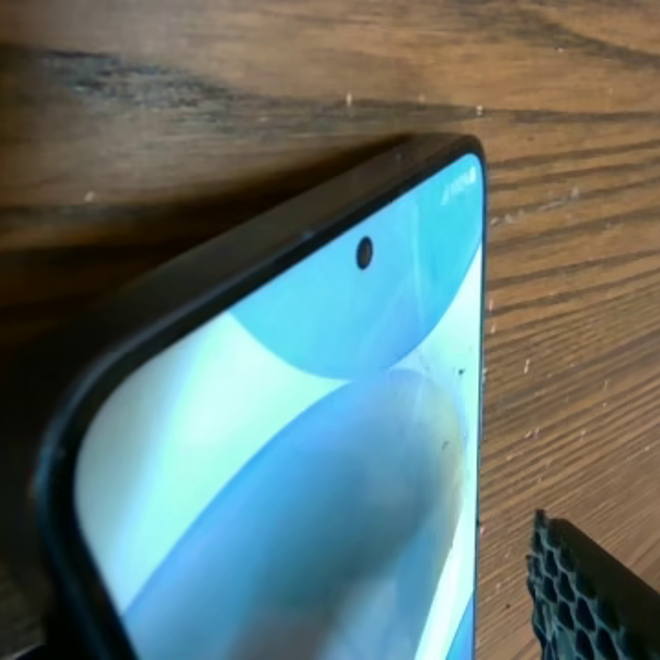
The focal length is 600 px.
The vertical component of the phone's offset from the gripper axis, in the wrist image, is 3.7 cm up.
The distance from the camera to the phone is 5.8 cm.
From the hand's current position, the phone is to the left.
